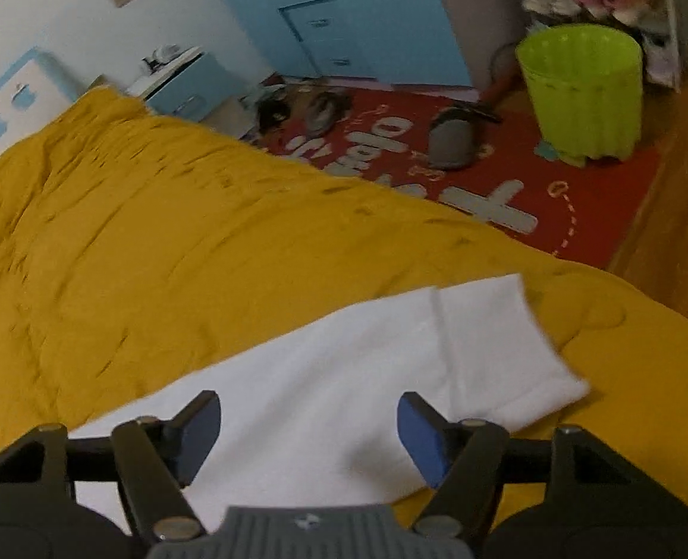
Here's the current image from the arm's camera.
Guess how far the lime green bin near (582,90) is from the lens. Use millimeters. Format: JSON
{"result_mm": 817}
Guess how far the red rug near (582,191) is from the lens. Use millimeters. Format: JSON
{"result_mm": 944}
Guess how far the spot at (628,317) is from the lens. Use millimeters. Format: JSON
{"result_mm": 231}
Guess how far the spot at (377,212) is from the lens. Use millimeters. Format: JSON
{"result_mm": 397}
